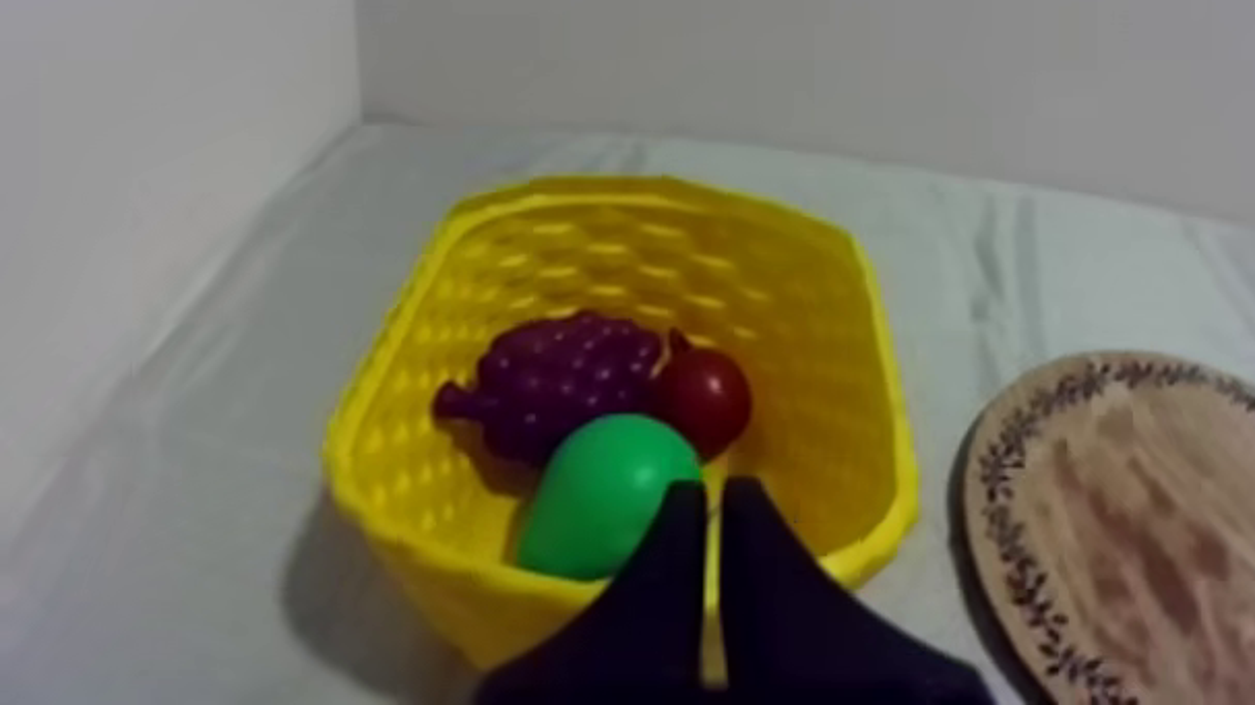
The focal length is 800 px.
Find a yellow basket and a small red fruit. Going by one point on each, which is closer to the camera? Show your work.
Yellow basket: pixel (859, 362), depth ≈ 32.8 cm
Small red fruit: pixel (706, 397), depth ≈ 37.2 cm
Compare the depths: 32.8 < 37.2
Closer: yellow basket
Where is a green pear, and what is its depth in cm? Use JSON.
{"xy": [602, 491], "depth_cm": 30.5}
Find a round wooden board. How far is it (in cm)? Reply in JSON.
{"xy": [1179, 530], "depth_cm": 36.7}
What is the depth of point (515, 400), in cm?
34.5
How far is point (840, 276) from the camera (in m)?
0.36
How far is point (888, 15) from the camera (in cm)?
62.2
